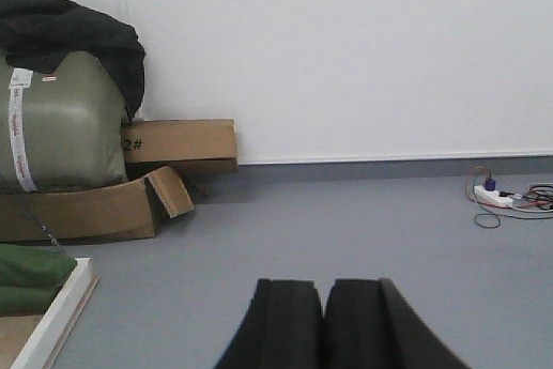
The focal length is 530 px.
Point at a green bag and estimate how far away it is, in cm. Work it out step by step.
Location: (22, 277)
Edges: (29, 247), (29, 312)
Span in the image = 312 - 247 = 65 px
Physical span ≈ 19.5 cm
Distance = focal length × physical span / span in the image = 530 × 19.5 / 65 = 159.0 cm
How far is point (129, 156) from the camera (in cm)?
220.1
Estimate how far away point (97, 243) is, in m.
2.057
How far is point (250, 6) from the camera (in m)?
2.335
